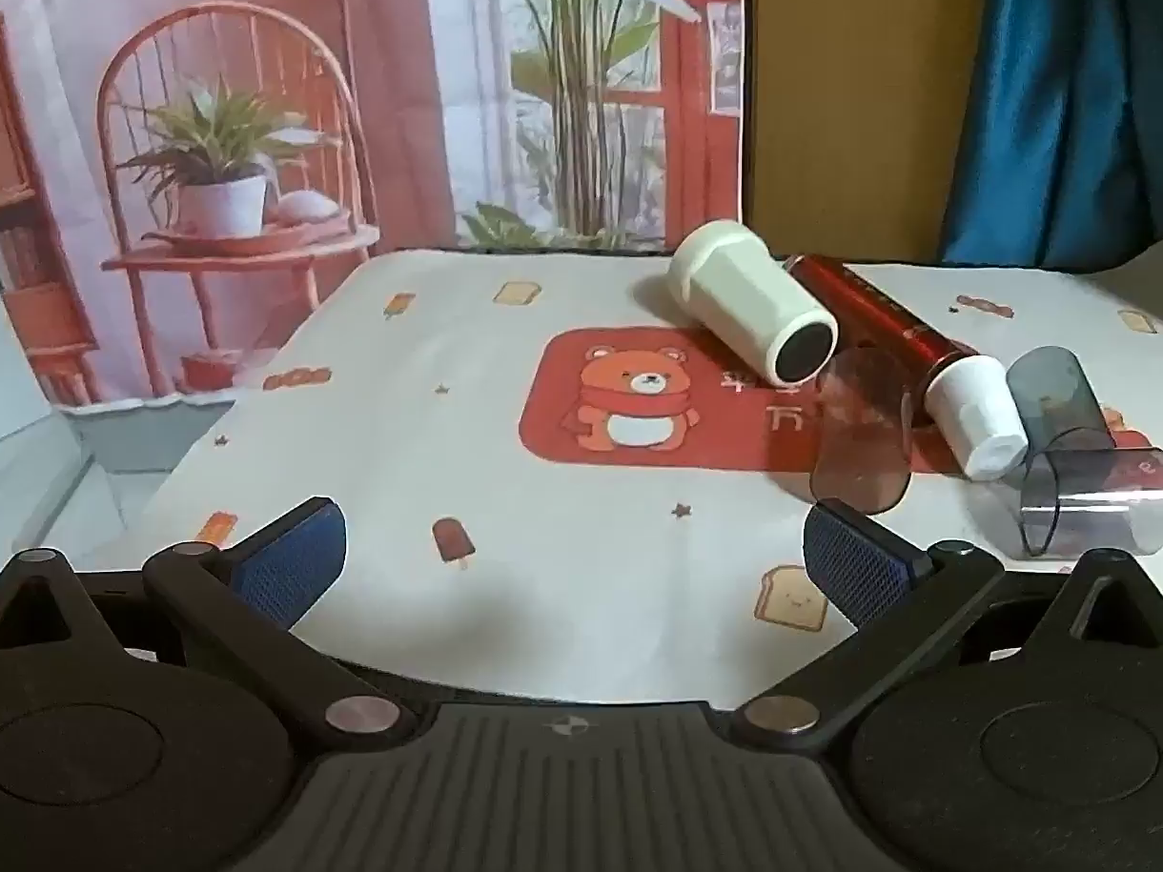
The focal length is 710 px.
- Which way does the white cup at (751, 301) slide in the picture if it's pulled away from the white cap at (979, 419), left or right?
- left
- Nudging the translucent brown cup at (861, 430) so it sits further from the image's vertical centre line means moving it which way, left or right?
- right
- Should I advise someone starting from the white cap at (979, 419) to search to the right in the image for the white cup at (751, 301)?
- no
